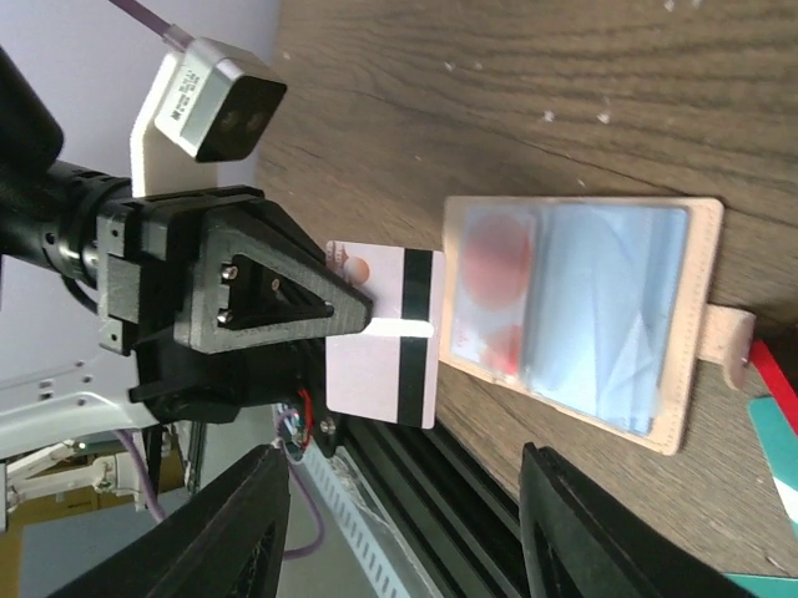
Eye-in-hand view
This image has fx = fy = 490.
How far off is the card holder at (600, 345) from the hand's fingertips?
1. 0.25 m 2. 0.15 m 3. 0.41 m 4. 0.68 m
2
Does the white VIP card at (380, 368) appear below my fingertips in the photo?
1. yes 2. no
2
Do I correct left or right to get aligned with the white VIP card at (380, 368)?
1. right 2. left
2
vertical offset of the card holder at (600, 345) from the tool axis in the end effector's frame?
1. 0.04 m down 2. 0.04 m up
1
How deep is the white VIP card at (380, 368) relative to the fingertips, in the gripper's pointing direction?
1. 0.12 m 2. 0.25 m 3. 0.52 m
1
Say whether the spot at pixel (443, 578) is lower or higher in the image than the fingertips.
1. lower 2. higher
1
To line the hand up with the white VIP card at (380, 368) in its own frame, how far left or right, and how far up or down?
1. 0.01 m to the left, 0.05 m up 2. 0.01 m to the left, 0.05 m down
2
